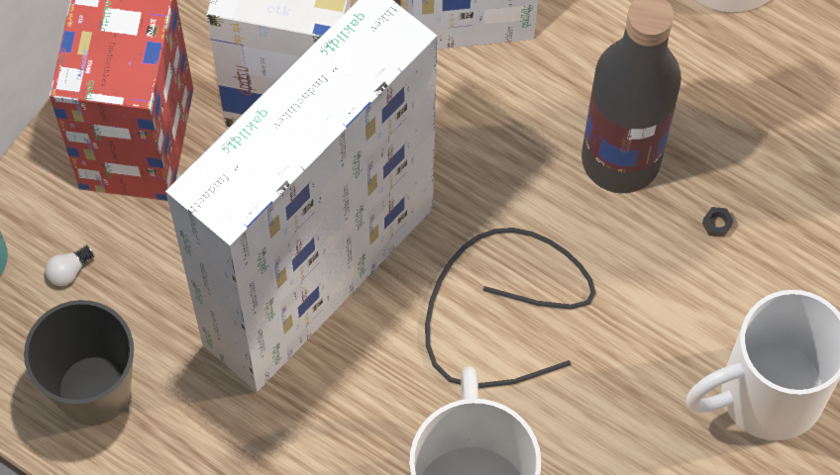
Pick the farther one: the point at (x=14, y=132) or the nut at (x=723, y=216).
point at (x=14, y=132)
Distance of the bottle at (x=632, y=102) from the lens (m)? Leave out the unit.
1.64
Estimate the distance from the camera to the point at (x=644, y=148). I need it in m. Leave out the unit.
1.70
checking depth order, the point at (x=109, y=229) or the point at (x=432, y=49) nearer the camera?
point at (x=432, y=49)
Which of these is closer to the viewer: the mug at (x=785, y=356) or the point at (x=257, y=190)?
point at (x=257, y=190)
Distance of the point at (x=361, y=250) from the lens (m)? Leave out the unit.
1.69
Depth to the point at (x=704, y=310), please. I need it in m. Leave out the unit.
1.74
